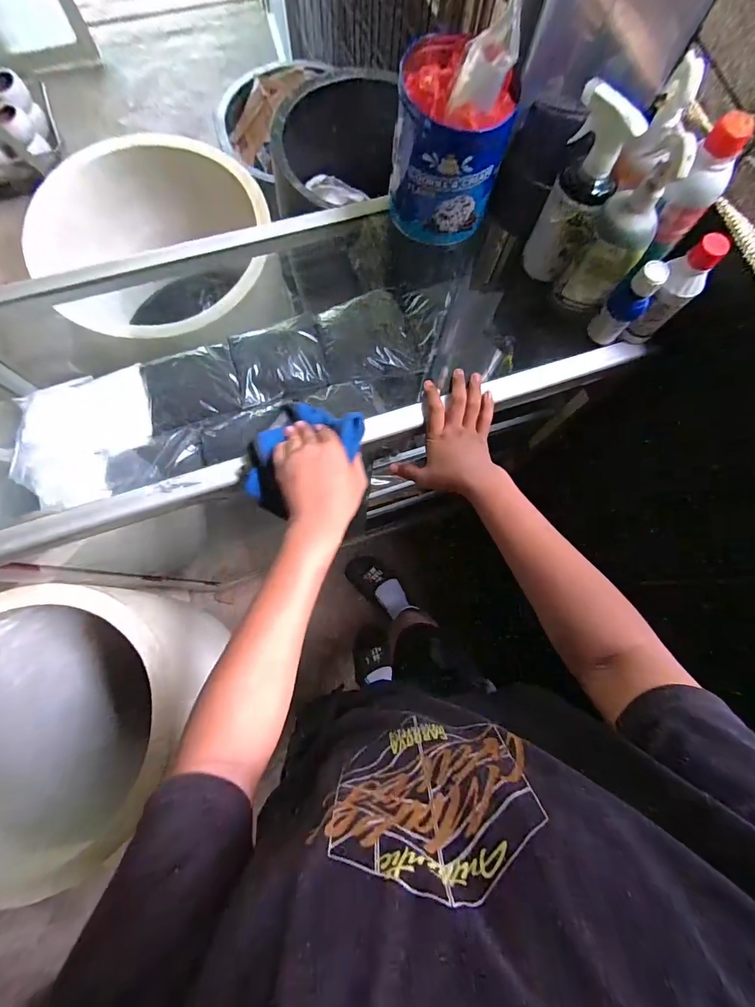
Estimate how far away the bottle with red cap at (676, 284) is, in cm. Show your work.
Edges: (715, 232), (640, 343)
True size ≈ 17.0 cm
Size in the image = √((715 - 640)² + (343 - 232)²) = 134 px
Focal length ≈ 410 px
Distance = focal length · true size / size in the image = 410 · 17.0 / 134 = 52.0 cm
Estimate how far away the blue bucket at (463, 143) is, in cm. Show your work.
Edges: (462, 34), (444, 247)
True size ≈ 28.7 cm
Size in the image = √((462 - 444)² + (247 - 34)²) = 214 px
Distance = focal length · true size / size in the image = 410 · 28.7 / 214 = 55.0 cm
